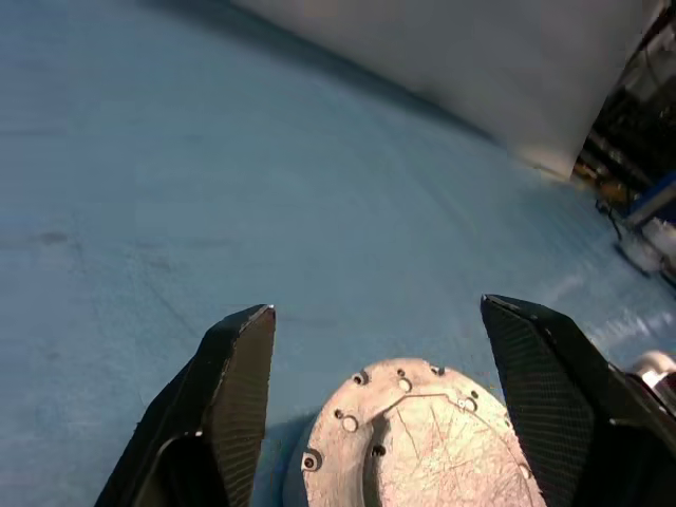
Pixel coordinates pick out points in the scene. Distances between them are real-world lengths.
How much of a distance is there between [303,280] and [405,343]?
0.242ft

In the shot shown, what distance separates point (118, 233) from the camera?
0.190m

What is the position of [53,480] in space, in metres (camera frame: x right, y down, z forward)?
(-0.086, 0.067, 0.123)

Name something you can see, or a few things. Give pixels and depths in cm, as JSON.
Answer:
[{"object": "lid", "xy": [423, 444], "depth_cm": 14.1}]

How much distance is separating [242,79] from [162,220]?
0.206 m

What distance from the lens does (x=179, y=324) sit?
17.8 cm

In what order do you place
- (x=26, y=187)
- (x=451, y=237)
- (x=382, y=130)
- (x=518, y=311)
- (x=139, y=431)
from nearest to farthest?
(x=139, y=431) < (x=518, y=311) < (x=26, y=187) < (x=451, y=237) < (x=382, y=130)

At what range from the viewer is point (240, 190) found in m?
0.260

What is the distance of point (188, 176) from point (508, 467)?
214 mm

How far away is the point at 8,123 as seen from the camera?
195mm

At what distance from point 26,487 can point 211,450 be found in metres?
0.097

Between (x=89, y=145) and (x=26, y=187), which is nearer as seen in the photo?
(x=26, y=187)

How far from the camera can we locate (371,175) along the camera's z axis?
384 millimetres

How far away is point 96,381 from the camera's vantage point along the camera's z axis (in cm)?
14.6

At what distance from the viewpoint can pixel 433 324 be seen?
283 millimetres

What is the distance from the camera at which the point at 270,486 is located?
0.157 meters

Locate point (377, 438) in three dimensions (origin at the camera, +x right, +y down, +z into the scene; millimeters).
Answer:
(13, 61, 139)

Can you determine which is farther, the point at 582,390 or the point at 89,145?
the point at 89,145
